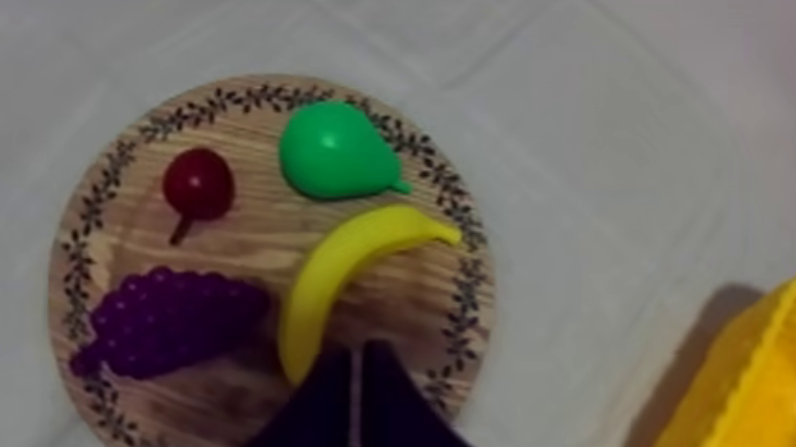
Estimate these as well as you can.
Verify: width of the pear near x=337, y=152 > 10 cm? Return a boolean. False
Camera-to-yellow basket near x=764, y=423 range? 40.1 cm.
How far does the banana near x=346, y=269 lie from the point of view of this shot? 36.1 cm.
